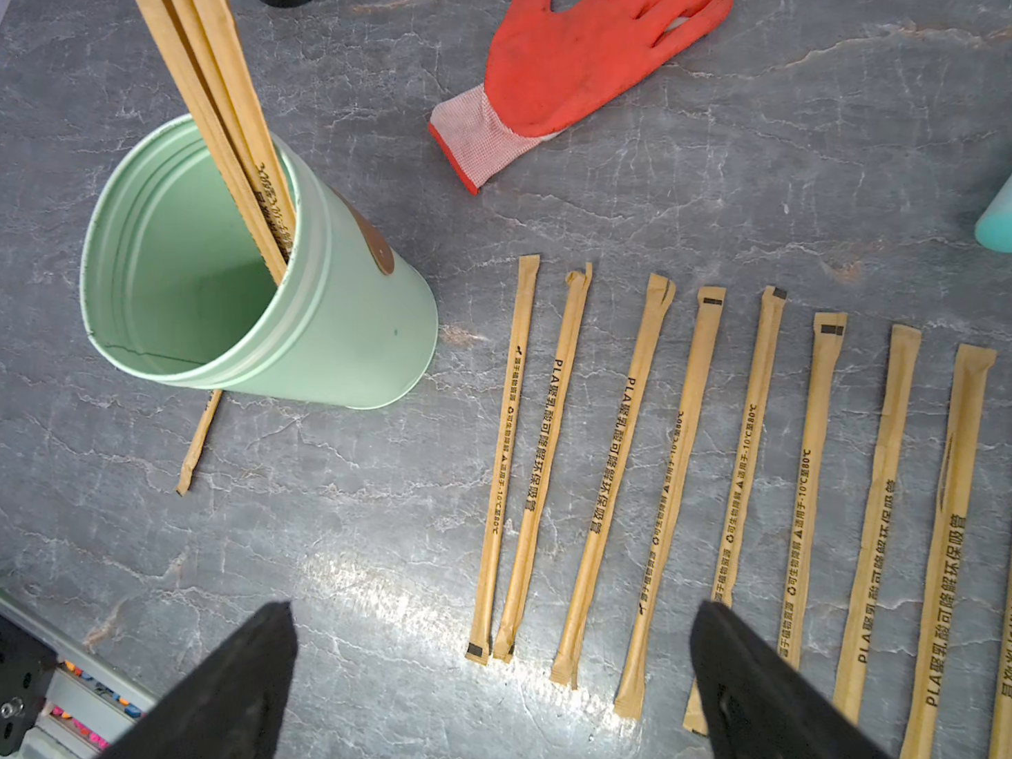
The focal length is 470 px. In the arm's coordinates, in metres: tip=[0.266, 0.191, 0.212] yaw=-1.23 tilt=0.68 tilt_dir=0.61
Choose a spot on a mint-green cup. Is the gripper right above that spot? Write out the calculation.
Mint-green cup: at (192, 321)
Going straight down, the gripper lands at: (557, 521)
Gap right in the image ≈ -0.162 m
Gap up in the image ≈ 0.094 m
Image right, in the arm's axes = (cos(yaw), sin(yaw)) = (cos(-1.23), sin(-1.23)) = (0.334, -0.942)
Image up, in the arm's axes = (-sin(yaw), cos(yaw)) = (0.942, 0.334)
Move = gap right × image right + gap up × image up = -0.162 × (0.334, -0.942) + 0.094 × (0.942, 0.334) = (0.034, 0.184) m
Goal = tip + move = (0.266, 0.191) + (0.034, 0.184) = (0.300, 0.375) m
Distance to move = √(0.034² + 0.184²) = 0.187 m
Lined up (within 0.02 m)? 0.187 ≥ 0.02, so no
